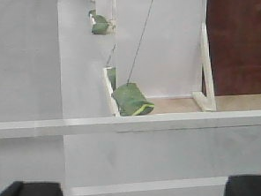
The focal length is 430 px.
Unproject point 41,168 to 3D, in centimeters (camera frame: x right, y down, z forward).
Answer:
(-8.6, 6.9, 43.1)

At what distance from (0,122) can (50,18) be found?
108 millimetres

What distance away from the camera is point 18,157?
1.393 ft

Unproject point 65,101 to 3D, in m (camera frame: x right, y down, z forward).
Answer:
(-0.061, 0.003, 0.412)

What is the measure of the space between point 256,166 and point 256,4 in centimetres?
16.8

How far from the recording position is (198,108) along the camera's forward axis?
0.421m

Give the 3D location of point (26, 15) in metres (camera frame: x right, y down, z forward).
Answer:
(-0.091, -0.072, 0.386)

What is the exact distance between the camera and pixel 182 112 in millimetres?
417

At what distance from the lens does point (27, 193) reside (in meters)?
0.108

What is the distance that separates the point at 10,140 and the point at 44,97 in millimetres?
53

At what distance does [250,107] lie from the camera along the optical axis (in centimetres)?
43.0

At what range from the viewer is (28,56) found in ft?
1.303

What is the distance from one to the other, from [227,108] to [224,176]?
75 millimetres

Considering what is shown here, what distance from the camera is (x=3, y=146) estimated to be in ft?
1.372

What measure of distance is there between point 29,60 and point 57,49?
0.027 meters

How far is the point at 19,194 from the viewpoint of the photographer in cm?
10.7

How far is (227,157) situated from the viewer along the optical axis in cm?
44.6
